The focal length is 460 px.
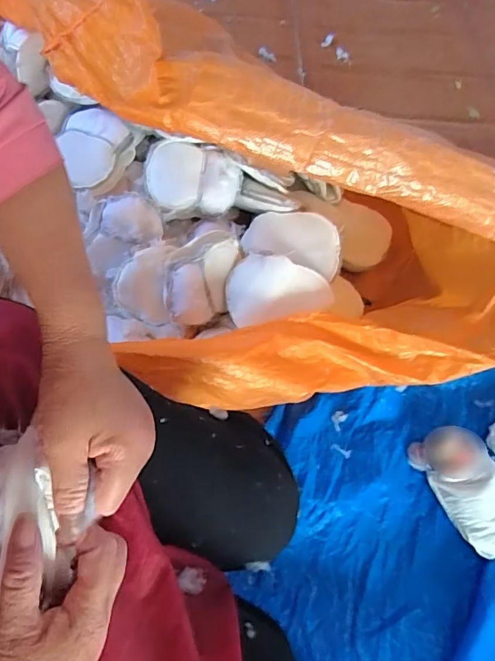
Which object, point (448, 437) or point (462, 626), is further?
point (448, 437)

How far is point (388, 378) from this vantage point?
31.09 inches

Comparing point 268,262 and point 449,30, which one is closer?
point 268,262

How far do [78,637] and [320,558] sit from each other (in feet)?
1.821

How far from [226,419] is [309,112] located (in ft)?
1.070

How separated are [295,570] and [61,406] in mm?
585

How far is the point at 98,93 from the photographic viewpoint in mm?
414

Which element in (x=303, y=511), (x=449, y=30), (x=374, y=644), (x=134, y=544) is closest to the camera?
(x=134, y=544)

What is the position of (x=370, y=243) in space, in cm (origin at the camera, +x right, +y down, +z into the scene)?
(23.8, -18.7, 97.4)

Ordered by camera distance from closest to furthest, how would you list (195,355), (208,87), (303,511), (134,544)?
(134,544), (208,87), (195,355), (303,511)

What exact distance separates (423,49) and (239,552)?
1461mm

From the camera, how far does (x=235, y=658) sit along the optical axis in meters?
0.379

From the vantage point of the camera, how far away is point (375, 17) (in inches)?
54.00

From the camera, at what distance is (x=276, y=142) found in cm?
44.5

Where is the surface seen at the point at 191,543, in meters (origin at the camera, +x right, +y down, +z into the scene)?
(-0.056, 0.183, 0.434)

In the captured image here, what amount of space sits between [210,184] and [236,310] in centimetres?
23.4

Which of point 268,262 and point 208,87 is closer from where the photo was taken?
point 208,87

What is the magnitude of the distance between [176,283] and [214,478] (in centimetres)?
39.2

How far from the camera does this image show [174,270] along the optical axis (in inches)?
29.39

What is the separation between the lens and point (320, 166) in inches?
18.60

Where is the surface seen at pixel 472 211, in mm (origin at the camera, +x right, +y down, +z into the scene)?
(236, -135, 532)

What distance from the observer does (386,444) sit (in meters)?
0.852

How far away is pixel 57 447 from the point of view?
281mm
